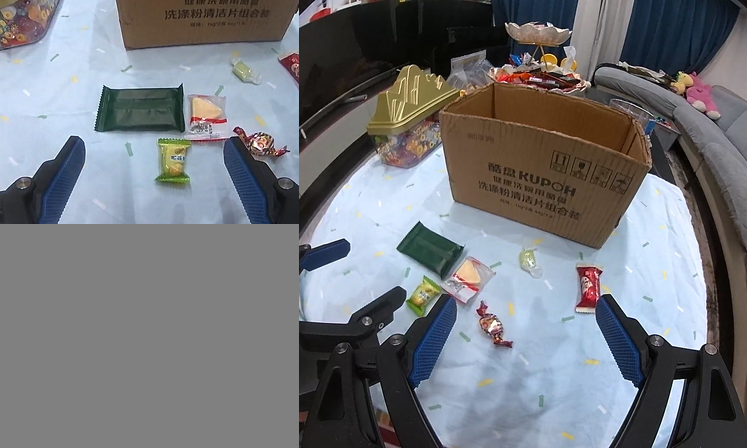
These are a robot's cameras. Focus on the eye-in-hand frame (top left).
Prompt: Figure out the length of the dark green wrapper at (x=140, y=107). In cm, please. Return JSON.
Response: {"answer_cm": 9.1}

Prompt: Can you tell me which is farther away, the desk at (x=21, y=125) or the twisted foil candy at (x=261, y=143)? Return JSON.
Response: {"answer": "desk"}

